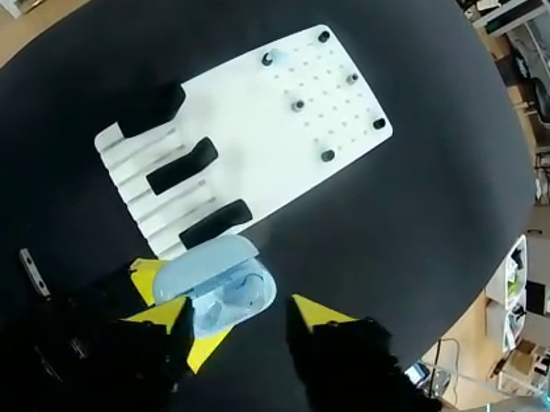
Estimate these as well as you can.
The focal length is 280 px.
range to the case at (218,289) (centimeters): 11.5
the point at (478,269) vs the point at (338,152) farther: point at (478,269)
depth at the point at (264,274) (centimeters): 12.0
